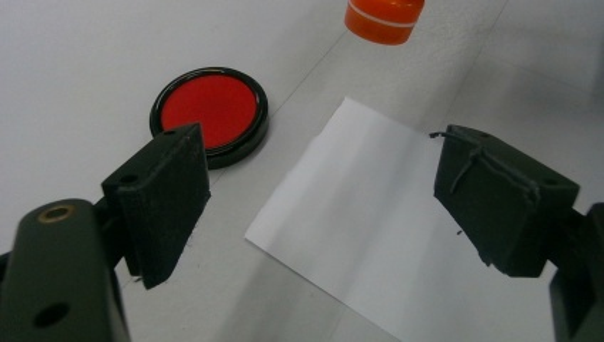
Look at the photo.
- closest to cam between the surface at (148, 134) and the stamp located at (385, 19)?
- The stamp located at (385, 19).
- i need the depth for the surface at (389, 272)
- Around 14.8cm.
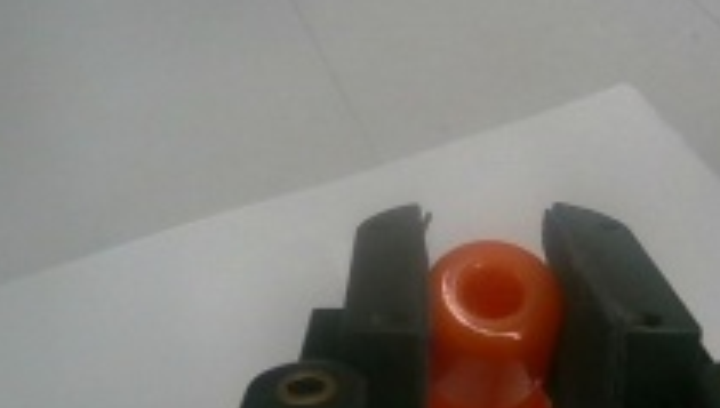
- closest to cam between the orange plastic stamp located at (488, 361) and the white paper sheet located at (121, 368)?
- The orange plastic stamp.
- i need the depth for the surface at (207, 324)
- Around 13.0cm.
